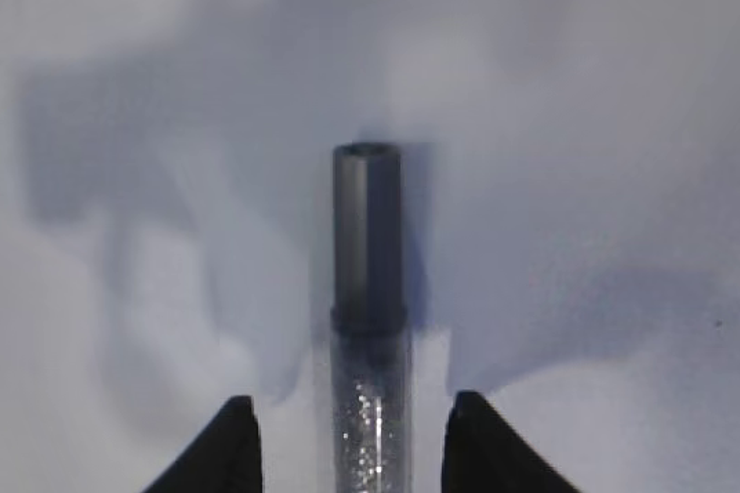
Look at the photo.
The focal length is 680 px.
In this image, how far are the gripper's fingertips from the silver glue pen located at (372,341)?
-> 0.014 m
